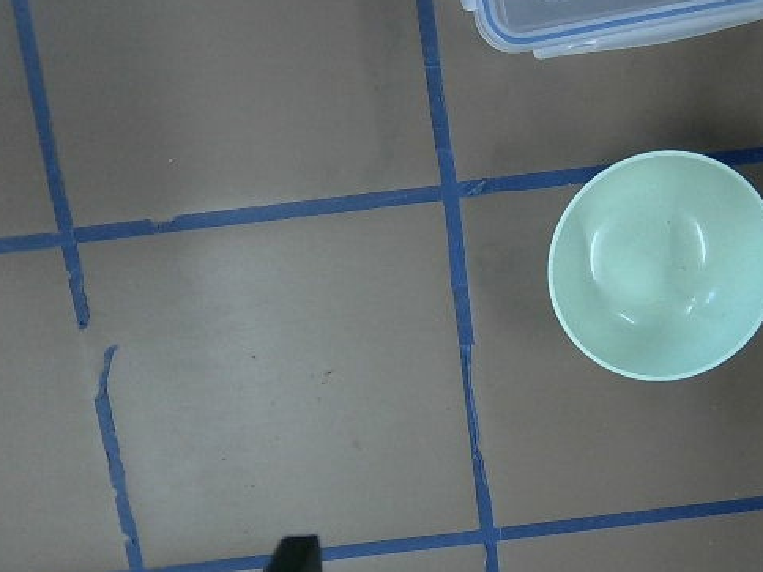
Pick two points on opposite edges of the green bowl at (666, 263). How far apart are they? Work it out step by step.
Physical size ~ 13.4 cm
Edges: (664, 152), (664, 380)
Size in the image = 380 - 152 = 228 px
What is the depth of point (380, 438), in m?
0.50
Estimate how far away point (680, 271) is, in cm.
47.7
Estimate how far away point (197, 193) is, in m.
0.47
